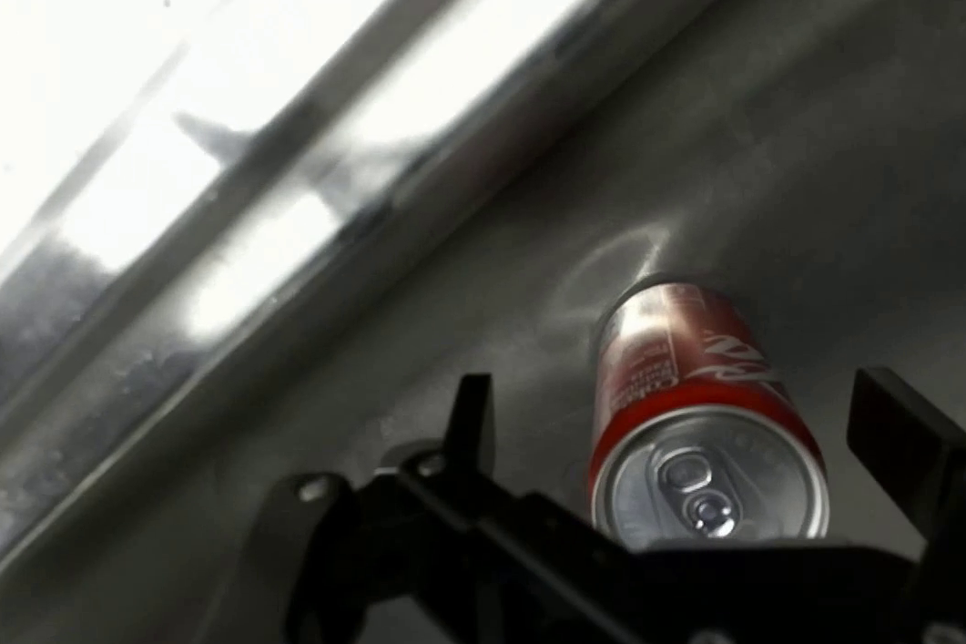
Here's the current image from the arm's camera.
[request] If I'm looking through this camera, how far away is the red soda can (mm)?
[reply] 148
